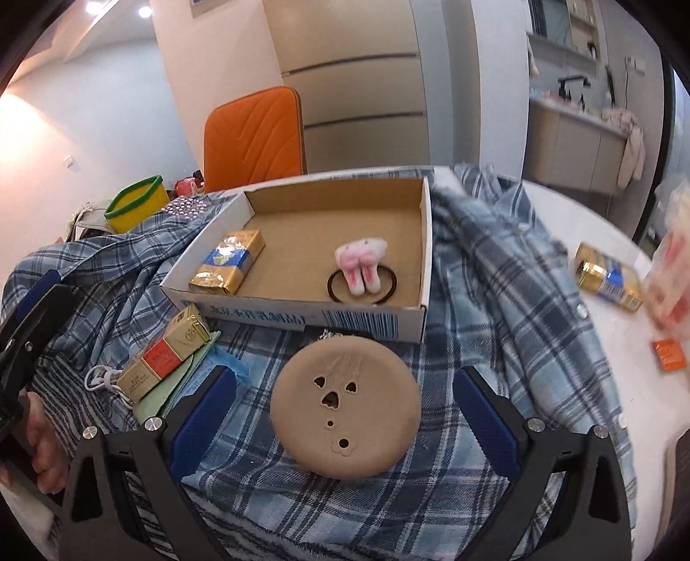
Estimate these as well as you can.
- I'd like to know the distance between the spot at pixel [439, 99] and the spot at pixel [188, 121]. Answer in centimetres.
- Approximately 158 centimetres
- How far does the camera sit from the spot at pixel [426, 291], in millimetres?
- Approximately 153 millimetres
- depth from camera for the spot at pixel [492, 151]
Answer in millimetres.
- Approximately 920 millimetres
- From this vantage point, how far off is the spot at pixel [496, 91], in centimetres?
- Approximately 71 centimetres
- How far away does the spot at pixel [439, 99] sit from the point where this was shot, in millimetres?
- Approximately 1129 millimetres
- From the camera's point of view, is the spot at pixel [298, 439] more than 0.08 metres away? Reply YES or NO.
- YES
